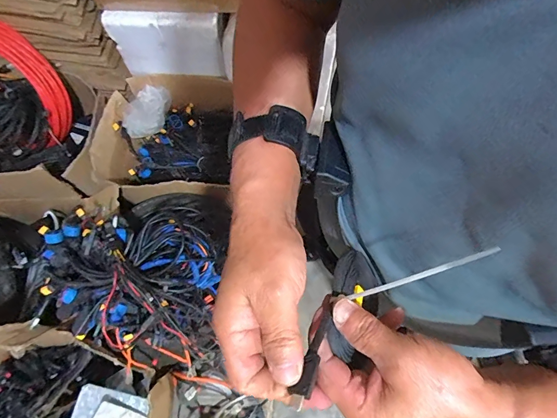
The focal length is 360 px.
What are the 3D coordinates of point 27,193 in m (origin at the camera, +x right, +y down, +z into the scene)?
(-0.651, -0.040, 0.919)

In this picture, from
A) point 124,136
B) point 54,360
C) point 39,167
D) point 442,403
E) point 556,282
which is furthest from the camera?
point 124,136

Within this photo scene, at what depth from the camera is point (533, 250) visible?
0.635ft

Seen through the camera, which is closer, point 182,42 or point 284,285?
point 284,285

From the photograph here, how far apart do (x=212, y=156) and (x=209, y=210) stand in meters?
0.26

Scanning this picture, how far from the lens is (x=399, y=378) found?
0.23m

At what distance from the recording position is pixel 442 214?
24.0 cm

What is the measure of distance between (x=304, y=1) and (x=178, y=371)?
954 mm

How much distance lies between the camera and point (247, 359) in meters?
0.23

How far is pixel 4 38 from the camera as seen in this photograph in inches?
33.88

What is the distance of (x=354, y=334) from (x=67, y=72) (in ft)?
3.70

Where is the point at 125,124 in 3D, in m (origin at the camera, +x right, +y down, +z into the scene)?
(-0.448, -0.247, 1.043)

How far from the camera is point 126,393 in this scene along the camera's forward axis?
0.82 m

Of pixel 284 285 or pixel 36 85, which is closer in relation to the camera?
pixel 284 285

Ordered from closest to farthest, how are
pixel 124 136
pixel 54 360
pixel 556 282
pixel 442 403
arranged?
pixel 556 282
pixel 442 403
pixel 54 360
pixel 124 136

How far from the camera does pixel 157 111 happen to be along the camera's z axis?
40.54 inches

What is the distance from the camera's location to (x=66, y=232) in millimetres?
727

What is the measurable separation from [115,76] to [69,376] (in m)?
0.83

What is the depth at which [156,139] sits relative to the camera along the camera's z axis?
1.11m

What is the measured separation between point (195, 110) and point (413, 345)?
1011 mm

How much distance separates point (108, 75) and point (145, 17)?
0.28 meters

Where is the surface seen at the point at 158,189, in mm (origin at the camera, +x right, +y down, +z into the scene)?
(-313, -50, 925)

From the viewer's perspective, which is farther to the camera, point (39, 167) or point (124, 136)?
point (124, 136)
